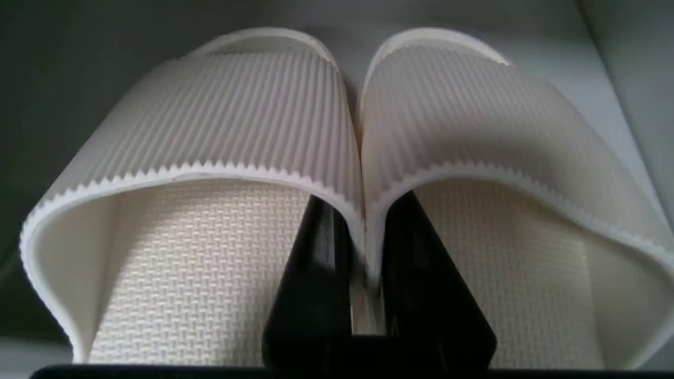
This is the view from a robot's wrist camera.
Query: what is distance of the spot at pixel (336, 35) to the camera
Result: About 21.6 centimetres.
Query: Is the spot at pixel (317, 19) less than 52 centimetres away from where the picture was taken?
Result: yes
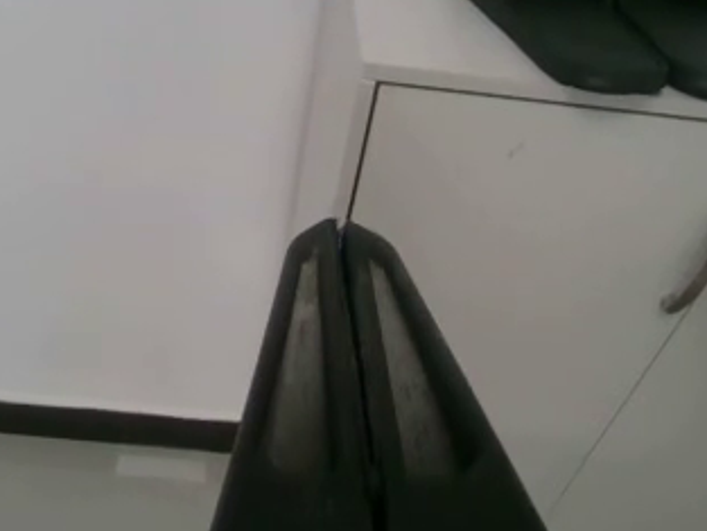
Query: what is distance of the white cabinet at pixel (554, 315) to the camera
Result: About 56.0 centimetres.
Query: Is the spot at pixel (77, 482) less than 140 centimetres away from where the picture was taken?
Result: yes
